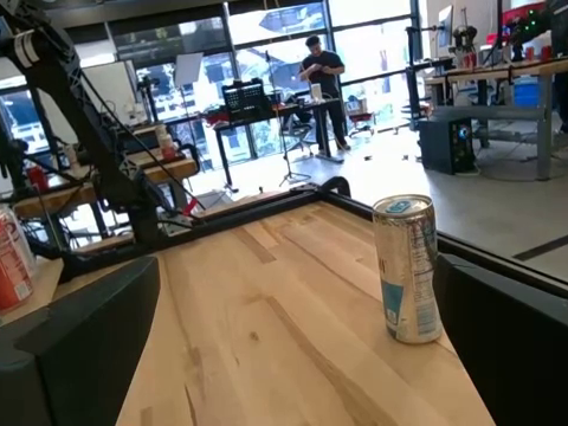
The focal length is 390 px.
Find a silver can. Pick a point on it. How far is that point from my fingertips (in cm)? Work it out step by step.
Where the fingertips would meet: at (305, 280), depth ≈ 10.9 cm
Silver can: at (404, 212), depth ≈ 32.5 cm
Forward = object depth - fingertip depth = 32.5 - 10.9 = 21.6 cm
Right of the fingertips ≈ 10.5 cm
Down from the fingertips ≈ -2.0 cm
Total distance = sqrt(forward^2 + right^2 + down^2) = sqrt(21.6^2 + 10.5^2 + (-2.0)^2) = 24.1 cm
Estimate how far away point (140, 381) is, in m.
0.395
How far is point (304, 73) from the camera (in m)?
4.022
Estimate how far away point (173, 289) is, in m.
0.580
